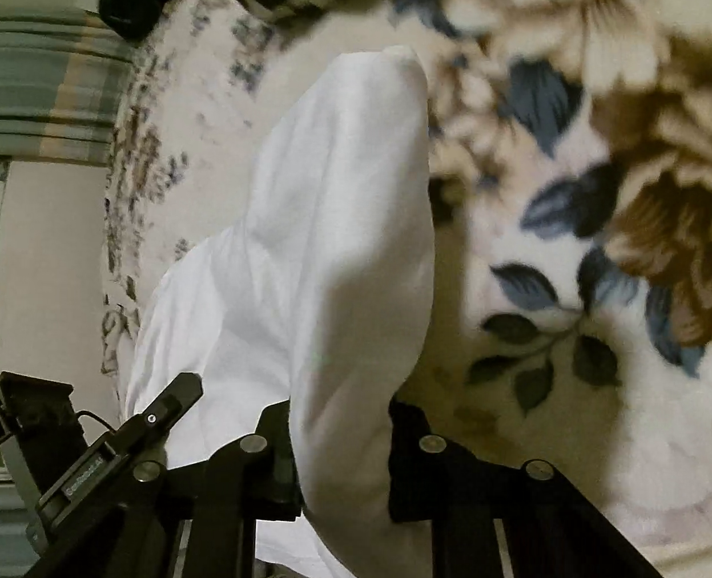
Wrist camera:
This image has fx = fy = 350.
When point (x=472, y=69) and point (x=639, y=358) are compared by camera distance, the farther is point (x=472, y=69).
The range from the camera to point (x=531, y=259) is 15 cm.
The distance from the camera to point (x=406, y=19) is 19 cm.
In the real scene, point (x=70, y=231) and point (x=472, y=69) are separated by 148 cm, point to point.
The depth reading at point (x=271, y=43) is 31 cm.
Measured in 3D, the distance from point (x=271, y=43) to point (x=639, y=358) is 42 cm.
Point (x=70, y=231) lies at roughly 103 cm from the camera.
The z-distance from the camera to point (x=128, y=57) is 115 cm.
